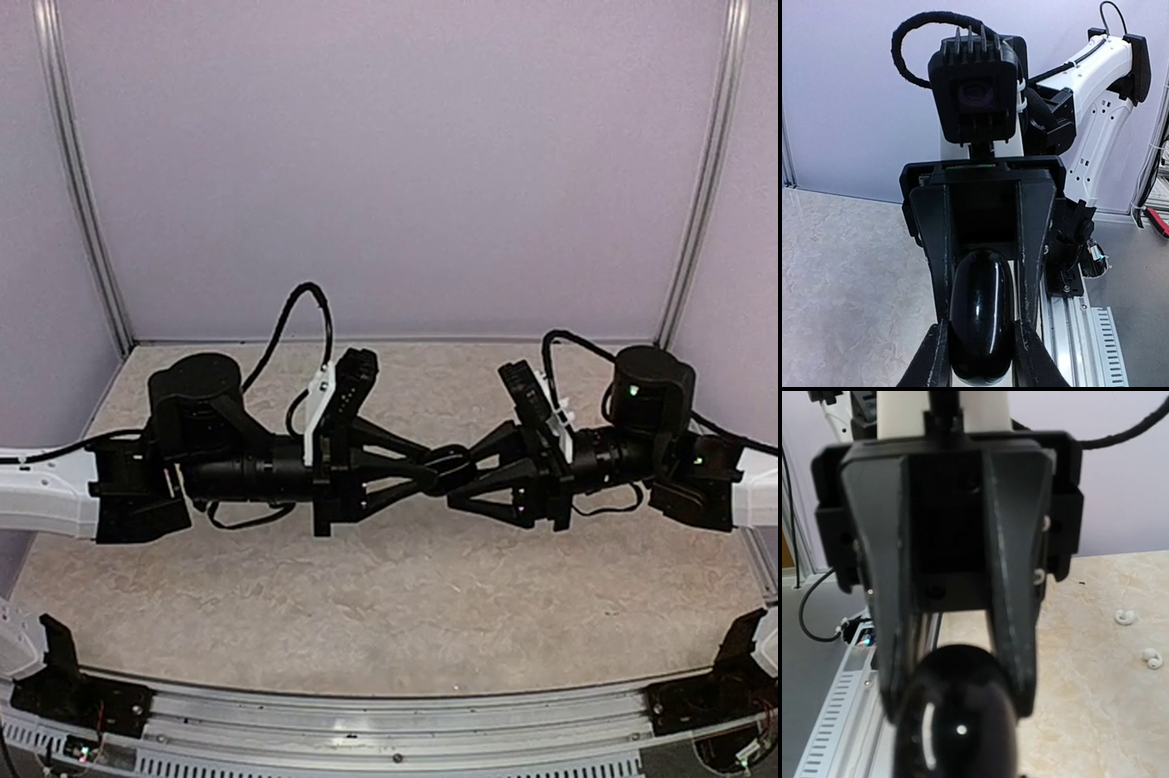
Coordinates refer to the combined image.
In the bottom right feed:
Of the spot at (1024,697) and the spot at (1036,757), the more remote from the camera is the spot at (1036,757).
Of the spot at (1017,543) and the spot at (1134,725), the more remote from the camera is the spot at (1134,725).
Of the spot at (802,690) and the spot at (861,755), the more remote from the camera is the spot at (802,690).
